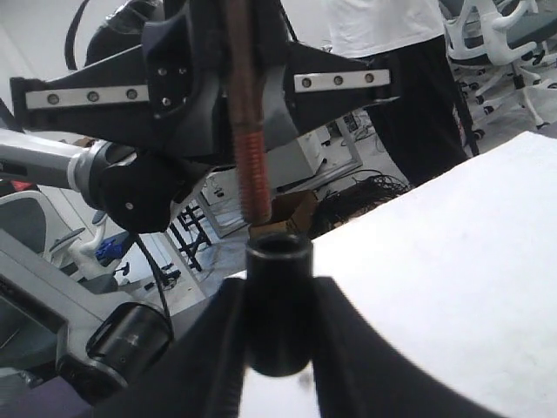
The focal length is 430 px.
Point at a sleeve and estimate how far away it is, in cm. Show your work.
Location: (278, 306)
Edges: (279, 232), (279, 376)
Apparent size = 376 − 232 = 144 px
Actual size ≈ 3.6 cm
Distance from the camera = focal length × actual size ÷ apparent size = 430 × 3.6 ÷ 144 = 10.8 cm
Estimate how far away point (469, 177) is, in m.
0.71
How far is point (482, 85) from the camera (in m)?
3.06
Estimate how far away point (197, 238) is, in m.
3.02
